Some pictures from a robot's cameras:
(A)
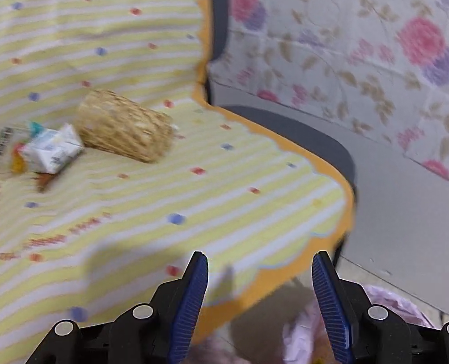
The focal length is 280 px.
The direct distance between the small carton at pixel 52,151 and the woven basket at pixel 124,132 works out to 10 centimetres.
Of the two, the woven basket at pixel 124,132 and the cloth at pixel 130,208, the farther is the woven basket.
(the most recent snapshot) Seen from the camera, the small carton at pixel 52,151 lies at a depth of 31 centimetres.
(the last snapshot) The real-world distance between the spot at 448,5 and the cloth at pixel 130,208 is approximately 68 centimetres.
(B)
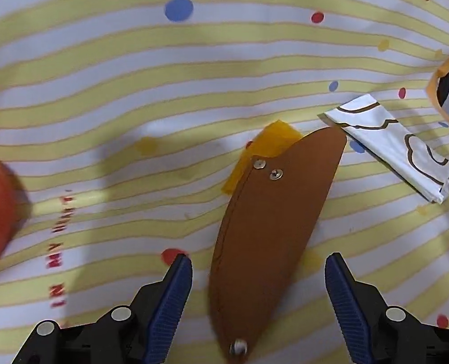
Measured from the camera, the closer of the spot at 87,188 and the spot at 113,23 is the spot at 113,23.
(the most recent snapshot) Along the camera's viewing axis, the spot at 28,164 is 15 centimetres out.
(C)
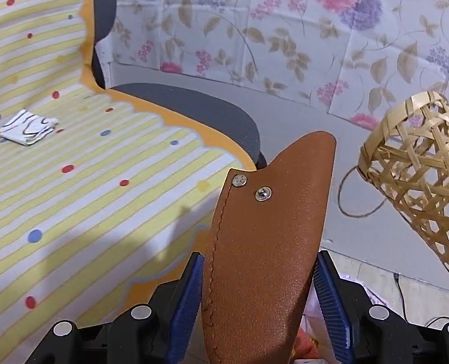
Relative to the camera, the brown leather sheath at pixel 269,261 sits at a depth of 11 centimetres.
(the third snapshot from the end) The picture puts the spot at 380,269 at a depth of 73 centimetres.
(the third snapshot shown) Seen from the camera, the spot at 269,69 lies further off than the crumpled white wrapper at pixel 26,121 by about 21 centimetres.
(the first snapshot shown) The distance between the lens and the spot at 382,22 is 46 centimetres.
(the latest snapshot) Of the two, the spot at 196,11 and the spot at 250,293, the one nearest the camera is the spot at 250,293.
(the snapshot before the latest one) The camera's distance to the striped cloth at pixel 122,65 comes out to 13 centimetres.
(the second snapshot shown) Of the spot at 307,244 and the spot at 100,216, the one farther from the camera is the spot at 100,216.
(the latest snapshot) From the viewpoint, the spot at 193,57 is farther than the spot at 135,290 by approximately 43 centimetres.
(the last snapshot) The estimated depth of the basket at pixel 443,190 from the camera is 12 centimetres.
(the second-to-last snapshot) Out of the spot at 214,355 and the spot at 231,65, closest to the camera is the spot at 214,355.
